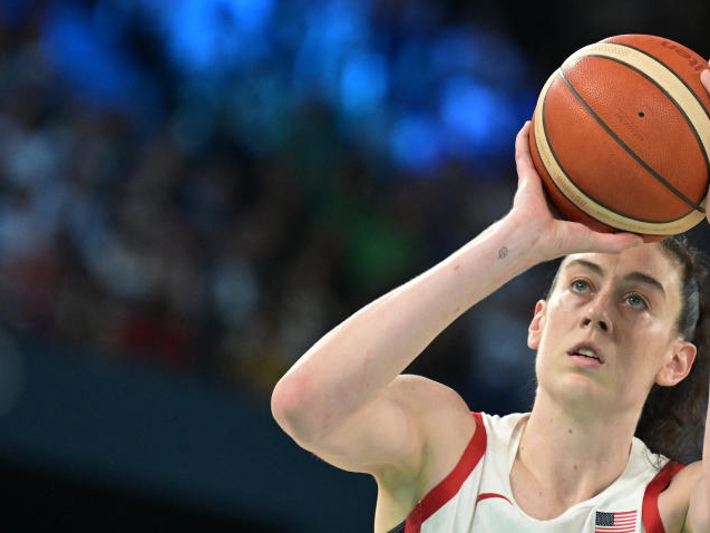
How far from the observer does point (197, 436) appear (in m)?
14.3

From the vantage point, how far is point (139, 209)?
50.2 ft

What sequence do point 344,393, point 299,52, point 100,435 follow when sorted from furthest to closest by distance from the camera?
1. point 299,52
2. point 100,435
3. point 344,393

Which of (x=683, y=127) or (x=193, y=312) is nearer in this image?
(x=683, y=127)

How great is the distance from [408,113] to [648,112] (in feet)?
48.4

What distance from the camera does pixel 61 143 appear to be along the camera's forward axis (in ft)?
50.3

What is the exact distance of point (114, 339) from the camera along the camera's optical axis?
1428 cm

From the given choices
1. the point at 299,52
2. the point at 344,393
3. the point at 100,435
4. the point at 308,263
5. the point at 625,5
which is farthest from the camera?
the point at 625,5

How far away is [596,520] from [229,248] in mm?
9610

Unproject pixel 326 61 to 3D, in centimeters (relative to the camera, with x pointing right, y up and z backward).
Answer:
(-23, 163, -2005)

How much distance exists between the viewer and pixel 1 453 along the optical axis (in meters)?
13.6

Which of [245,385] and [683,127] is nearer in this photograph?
[683,127]

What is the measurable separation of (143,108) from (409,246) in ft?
7.07

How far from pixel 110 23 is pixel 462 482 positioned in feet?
42.1

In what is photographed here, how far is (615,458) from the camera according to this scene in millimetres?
6788

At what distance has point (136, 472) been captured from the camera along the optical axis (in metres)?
14.1

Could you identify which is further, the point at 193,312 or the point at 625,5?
the point at 625,5

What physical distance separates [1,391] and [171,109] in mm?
5244

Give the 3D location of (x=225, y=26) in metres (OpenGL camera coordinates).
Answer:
(-0.99, 1.84, -19.27)

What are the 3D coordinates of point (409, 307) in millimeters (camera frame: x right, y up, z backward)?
(130, -97, -5971)

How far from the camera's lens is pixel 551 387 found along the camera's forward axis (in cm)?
659

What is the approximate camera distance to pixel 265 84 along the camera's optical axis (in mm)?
18962

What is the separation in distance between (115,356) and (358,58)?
702cm
